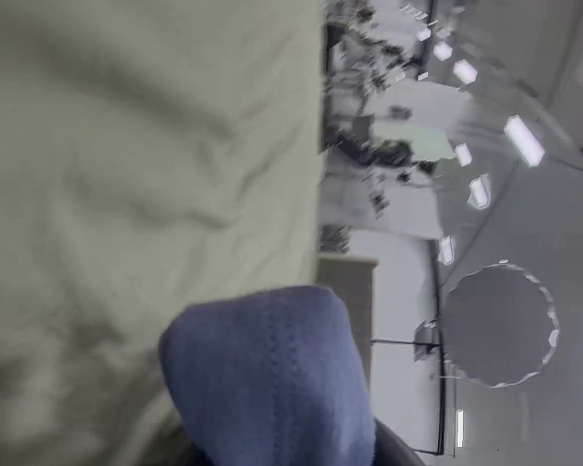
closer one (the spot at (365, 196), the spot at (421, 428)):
spot at (365, 196)
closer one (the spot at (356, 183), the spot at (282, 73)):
spot at (282, 73)
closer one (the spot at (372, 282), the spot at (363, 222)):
spot at (372, 282)
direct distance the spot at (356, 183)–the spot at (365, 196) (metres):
0.3
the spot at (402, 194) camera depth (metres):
3.6
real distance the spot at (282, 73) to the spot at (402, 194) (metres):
3.6
